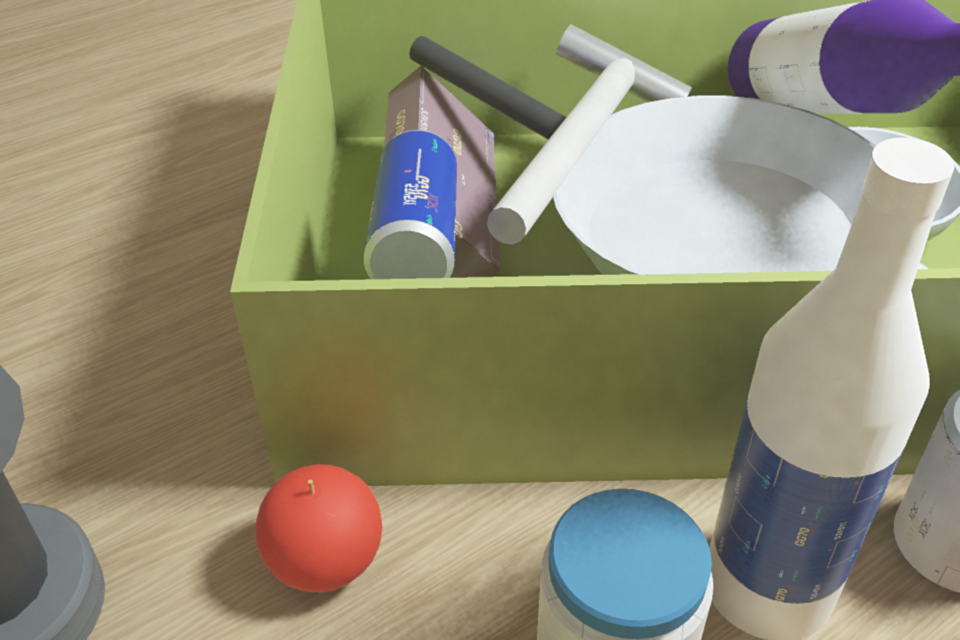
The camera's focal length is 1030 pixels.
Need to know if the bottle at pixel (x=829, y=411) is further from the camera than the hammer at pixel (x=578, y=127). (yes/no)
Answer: No.
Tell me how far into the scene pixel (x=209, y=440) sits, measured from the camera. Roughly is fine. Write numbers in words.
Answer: Twenty-seven inches.
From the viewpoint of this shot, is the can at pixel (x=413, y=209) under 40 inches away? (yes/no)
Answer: Yes.
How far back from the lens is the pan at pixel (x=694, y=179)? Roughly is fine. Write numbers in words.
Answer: Thirty-one inches.
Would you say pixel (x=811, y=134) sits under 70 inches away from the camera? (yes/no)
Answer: Yes.
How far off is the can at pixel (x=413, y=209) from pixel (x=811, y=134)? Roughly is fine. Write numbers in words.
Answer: Fourteen inches.
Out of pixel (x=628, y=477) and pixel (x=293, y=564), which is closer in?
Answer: Pixel (x=293, y=564).
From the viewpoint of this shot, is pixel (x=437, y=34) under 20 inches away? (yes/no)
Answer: No.
